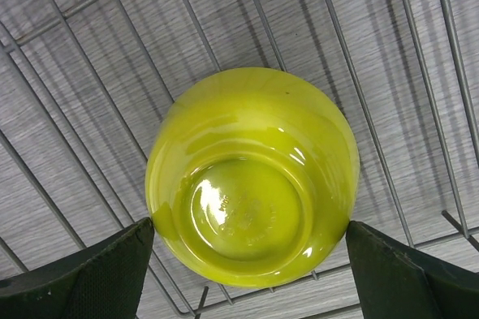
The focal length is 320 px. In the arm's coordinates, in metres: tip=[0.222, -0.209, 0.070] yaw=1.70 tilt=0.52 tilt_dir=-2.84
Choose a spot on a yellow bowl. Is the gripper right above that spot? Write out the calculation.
Yellow bowl: at (253, 170)
Spot straight below the gripper: (253, 225)
Gap right in the picture ≈ 0.002 m
Gap up in the picture ≈ 0.032 m
Picture right, in the arm's axes = (cos(yaw), sin(yaw)) = (cos(1.70), sin(1.70)) = (-0.129, 0.992)
Picture up, in the arm's axes = (-sin(yaw), cos(yaw)) = (-0.992, -0.129)
Move = gap right × picture right + gap up × picture up = 0.002 × (-0.129, 0.992) + 0.032 × (-0.992, -0.129) = (-0.032, -0.002) m
New position = tip + move = (0.222, -0.209) + (-0.032, -0.002) = (0.190, -0.211) m
Distance to move = √((-0.032)² + (-0.002)²) = 0.032 m
Lined up (within 0.02 m)? 0.032 ≥ 0.02, so no
